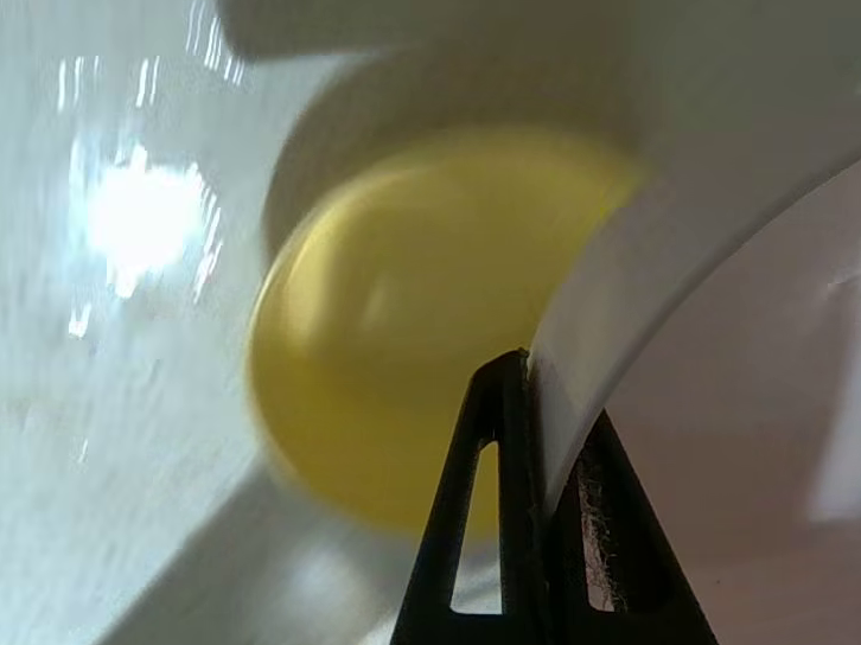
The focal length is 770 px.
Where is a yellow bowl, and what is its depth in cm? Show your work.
Location: (425, 262)
Edges: (296, 478), (514, 128)
Span in pixels = √((514 - 296)² + (478 - 128)²) = 412 px
Real span ≈ 12.9 cm
Depth = focal length · real span / span in pixels = 770 · 12.9 / 412 = 24.1 cm
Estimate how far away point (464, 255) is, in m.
0.24
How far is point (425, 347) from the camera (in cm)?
25.7
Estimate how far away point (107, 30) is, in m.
0.19
